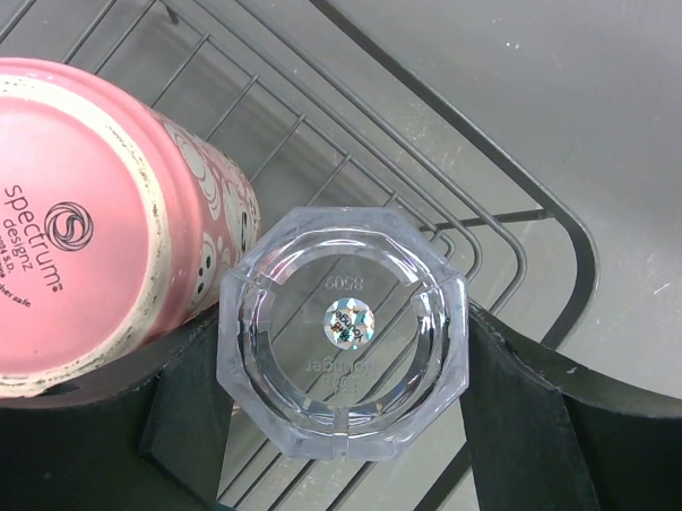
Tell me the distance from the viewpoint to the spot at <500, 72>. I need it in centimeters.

About 24.2 cm

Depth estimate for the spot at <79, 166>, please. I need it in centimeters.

About 10.0 cm

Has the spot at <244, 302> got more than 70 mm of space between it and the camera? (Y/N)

Y

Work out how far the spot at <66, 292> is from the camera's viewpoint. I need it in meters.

About 0.103 m

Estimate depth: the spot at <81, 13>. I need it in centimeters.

About 22.7 cm

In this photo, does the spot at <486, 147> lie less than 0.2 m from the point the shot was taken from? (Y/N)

Y

